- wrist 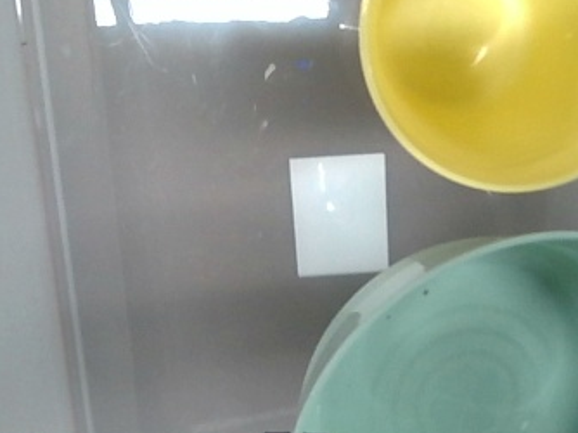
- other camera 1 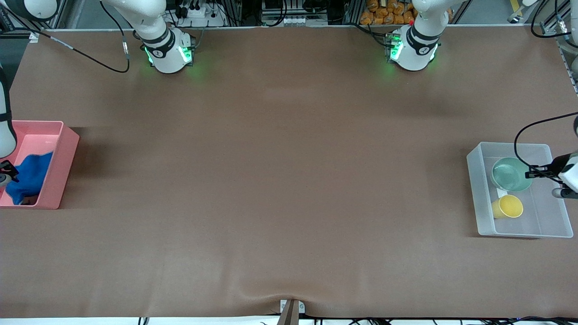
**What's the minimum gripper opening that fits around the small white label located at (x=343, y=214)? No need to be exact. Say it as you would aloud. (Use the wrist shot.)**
thirty-five millimetres

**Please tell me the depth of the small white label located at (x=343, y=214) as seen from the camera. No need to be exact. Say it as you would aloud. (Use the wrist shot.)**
two hundred fifty-four millimetres

